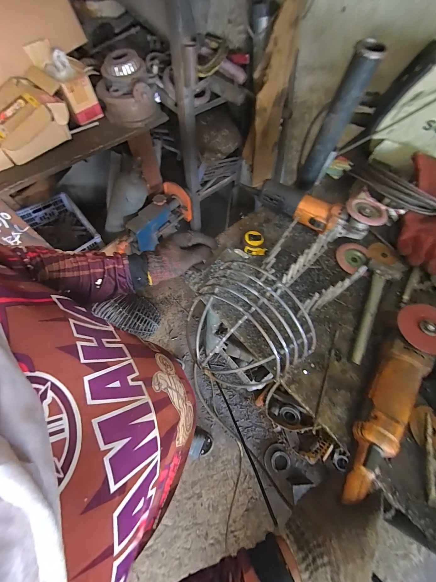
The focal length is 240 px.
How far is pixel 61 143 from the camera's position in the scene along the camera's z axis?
860 millimetres

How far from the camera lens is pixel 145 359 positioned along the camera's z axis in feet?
1.087

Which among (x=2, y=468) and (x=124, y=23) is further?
(x=124, y=23)

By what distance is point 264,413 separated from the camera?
3.899 feet

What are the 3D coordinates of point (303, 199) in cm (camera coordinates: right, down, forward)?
(19.8, -21.3, 55.3)

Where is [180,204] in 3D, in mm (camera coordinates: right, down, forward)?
(-208, -472, 1305)

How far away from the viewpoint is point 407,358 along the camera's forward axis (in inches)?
15.94

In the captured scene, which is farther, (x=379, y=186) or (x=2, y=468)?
(x=379, y=186)

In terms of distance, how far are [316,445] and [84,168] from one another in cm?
199.7

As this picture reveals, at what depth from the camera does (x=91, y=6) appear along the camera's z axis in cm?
115.7

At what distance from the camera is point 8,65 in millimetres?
1097

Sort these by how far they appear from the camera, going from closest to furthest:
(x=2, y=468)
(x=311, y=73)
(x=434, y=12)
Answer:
(x=2, y=468) < (x=434, y=12) < (x=311, y=73)

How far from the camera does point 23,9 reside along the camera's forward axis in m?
0.897

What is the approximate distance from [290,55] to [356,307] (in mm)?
853

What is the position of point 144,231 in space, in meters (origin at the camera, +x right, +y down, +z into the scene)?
(-0.370, -0.299, 1.194)

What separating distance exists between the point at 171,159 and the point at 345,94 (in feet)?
3.746

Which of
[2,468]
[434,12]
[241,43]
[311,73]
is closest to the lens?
[2,468]

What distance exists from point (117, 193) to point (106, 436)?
1.158 metres

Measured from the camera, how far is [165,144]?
1432 mm

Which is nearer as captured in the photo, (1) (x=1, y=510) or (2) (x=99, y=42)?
(1) (x=1, y=510)

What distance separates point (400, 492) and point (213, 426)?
91.7 cm

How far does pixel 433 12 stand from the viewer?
62.7 centimetres

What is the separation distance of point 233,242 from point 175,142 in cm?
120.7
